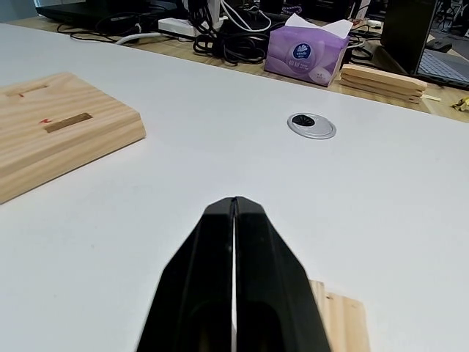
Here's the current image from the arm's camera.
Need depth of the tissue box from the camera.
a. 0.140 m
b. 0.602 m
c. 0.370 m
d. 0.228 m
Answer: c
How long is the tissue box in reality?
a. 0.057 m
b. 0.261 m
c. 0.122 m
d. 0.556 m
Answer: c
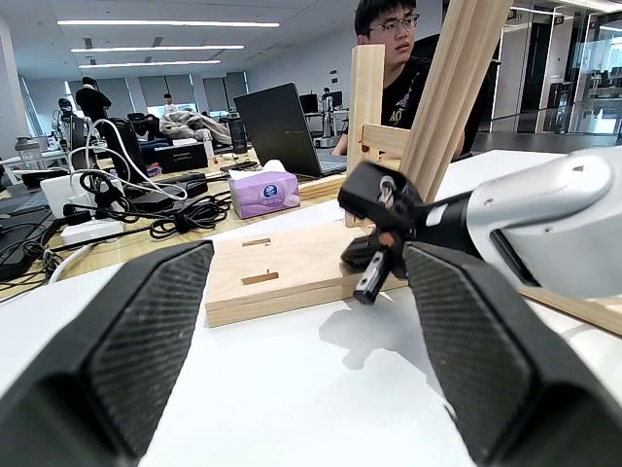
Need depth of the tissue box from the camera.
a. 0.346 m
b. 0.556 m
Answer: b
